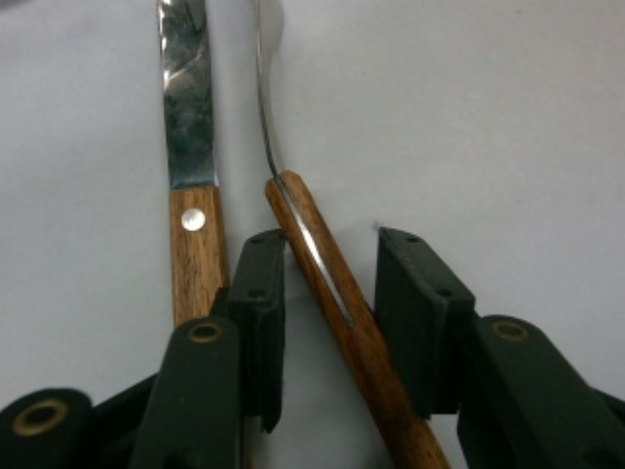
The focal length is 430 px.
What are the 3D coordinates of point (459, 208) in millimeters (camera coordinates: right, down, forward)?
(41, -7, 121)

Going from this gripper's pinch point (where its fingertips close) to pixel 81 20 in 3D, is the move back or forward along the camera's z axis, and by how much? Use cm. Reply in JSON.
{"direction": "forward", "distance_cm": 2.1}

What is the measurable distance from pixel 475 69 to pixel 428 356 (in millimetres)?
101

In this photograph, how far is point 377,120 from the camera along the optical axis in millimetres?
128

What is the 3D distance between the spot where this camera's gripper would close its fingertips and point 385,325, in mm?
31

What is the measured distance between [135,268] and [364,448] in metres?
0.074

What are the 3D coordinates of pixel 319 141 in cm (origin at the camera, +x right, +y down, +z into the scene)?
(0.2, -2.7, 12.5)

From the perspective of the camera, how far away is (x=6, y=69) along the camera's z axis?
0.128 metres

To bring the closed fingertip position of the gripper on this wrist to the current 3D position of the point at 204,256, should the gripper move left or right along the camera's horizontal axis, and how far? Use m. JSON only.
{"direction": "left", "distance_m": 0.032}

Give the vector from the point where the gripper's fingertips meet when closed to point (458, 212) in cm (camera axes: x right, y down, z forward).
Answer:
(3.5, -1.4, 0.6)

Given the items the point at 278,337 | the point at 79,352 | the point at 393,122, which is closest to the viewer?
the point at 278,337

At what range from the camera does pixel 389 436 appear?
8.0 cm

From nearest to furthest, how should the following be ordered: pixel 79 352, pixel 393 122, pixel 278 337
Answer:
pixel 278 337
pixel 79 352
pixel 393 122

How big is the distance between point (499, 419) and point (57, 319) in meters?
0.104

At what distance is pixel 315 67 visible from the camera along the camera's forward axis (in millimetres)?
132

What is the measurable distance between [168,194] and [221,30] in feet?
0.190

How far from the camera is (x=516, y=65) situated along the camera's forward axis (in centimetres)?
13.5

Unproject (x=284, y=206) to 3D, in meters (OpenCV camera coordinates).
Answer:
(-0.007, -0.007, 0.100)

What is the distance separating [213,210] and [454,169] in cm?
6.9

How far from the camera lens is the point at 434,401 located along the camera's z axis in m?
0.070

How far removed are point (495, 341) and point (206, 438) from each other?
43 mm

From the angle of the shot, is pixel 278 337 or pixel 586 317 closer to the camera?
pixel 278 337

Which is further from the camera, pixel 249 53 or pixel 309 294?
pixel 249 53

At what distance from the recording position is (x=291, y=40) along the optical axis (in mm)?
135

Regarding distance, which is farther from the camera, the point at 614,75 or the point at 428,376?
the point at 614,75

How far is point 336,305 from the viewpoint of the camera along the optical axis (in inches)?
3.55

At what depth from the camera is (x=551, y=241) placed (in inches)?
4.68
